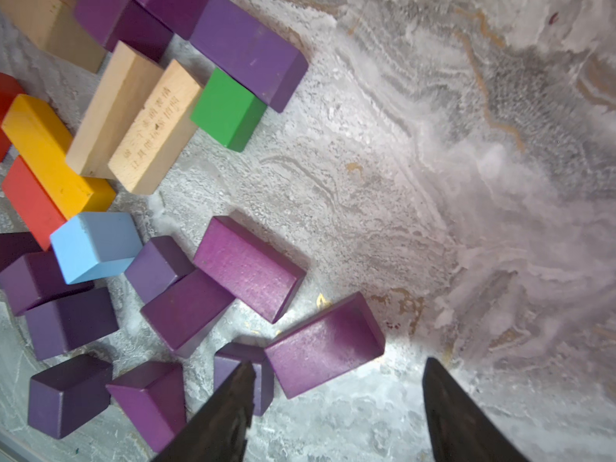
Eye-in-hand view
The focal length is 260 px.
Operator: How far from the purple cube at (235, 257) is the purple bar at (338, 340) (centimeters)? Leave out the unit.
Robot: 6.9
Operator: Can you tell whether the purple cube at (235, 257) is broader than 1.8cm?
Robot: yep
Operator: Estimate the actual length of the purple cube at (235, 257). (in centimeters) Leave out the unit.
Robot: 6.0
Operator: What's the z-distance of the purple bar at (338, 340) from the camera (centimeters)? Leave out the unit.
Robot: 13.1
